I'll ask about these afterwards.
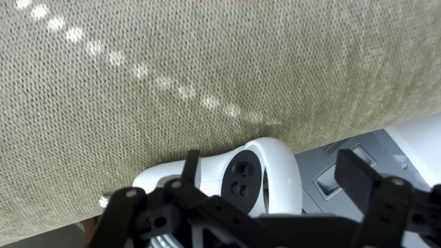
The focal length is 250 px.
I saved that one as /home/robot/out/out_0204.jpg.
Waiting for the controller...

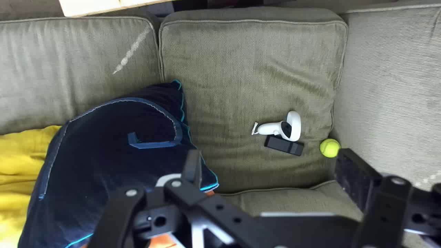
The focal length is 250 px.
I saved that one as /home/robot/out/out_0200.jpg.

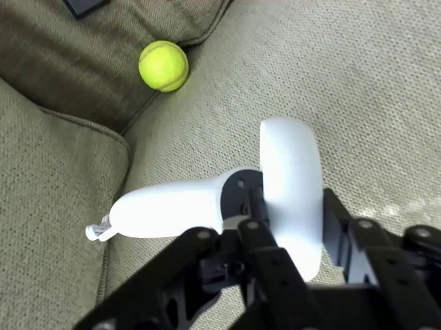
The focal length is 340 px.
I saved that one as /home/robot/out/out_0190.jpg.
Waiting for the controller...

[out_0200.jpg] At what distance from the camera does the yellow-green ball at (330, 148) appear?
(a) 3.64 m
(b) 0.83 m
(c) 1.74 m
(b) 0.83 m
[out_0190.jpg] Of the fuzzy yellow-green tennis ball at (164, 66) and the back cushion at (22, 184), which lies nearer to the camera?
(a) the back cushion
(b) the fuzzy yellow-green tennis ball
(a) the back cushion
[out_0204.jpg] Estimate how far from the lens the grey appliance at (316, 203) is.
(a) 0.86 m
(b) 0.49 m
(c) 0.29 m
(b) 0.49 m
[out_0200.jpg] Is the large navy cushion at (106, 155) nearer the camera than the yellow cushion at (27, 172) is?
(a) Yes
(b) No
(a) Yes
